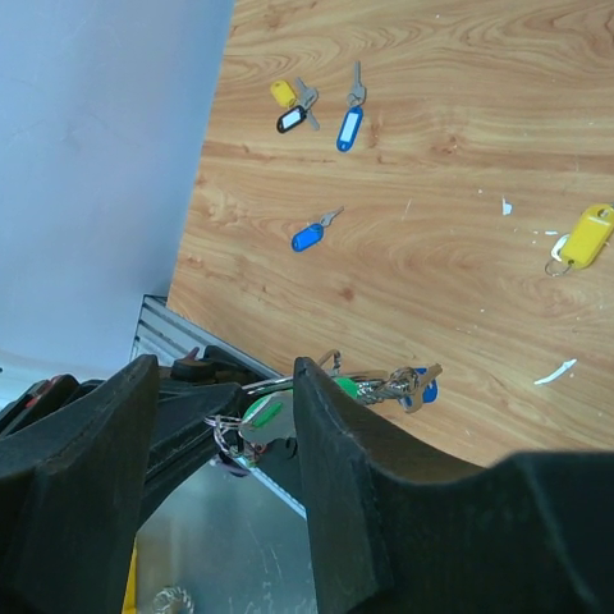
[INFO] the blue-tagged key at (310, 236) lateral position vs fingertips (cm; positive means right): 8.0
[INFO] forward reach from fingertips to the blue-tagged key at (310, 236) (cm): 34.4
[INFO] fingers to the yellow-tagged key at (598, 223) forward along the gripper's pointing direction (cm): 18.9
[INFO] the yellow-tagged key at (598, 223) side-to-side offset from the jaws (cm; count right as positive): 25.7
